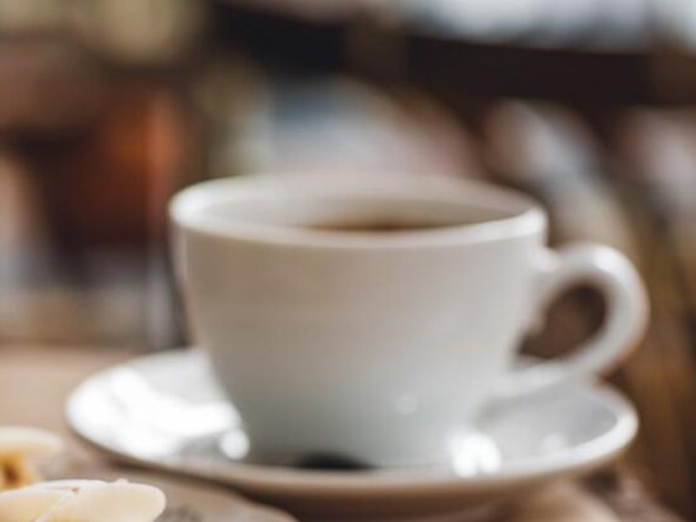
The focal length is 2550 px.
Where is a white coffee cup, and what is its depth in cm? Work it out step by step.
Pixel: (381, 306)
Endpoints: (188, 301), (645, 320)
Size in pixels = sqrt((645 - 188)^2 + (320 - 301)^2) = 457 px
Physical size: about 11.1 cm
Depth = focal length * physical size / size in pixels = 2550 * 11.1 / 457 = 61.9 cm
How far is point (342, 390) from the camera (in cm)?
61.8
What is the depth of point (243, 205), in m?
0.663
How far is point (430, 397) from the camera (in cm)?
62.1
